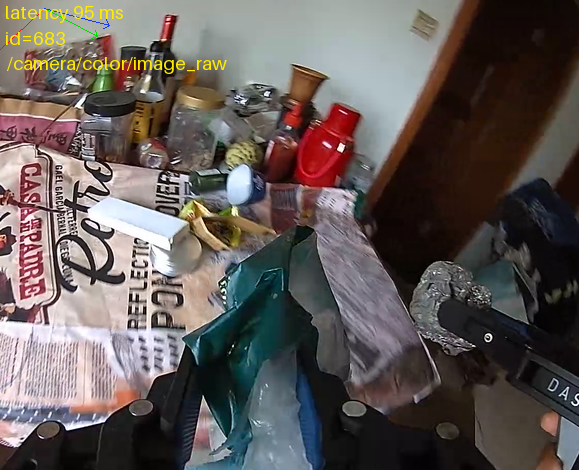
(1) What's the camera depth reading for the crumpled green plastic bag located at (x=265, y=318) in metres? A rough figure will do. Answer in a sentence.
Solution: I'd say 0.10 m.
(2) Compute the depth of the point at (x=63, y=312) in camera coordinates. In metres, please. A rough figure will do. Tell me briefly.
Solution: Looks like 0.29 m.
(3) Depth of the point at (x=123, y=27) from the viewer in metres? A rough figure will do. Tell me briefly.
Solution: Depth: 0.58 m.
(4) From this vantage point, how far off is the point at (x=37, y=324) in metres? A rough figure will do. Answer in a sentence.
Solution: I'd say 0.26 m.
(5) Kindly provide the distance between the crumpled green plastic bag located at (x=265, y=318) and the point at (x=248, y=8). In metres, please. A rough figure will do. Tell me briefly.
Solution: ~0.82 m
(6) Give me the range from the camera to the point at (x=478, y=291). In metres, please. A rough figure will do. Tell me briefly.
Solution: Estimated at 0.19 m.
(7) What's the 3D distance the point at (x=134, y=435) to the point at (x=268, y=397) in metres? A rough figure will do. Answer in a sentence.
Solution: The distance is about 0.04 m.
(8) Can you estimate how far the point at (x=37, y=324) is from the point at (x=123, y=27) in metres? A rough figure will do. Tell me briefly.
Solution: Somewhere around 0.71 m.
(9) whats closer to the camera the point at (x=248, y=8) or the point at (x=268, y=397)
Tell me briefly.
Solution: Closer: the point at (x=268, y=397)
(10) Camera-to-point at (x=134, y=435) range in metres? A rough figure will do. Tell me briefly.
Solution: Somewhere near 0.06 m.
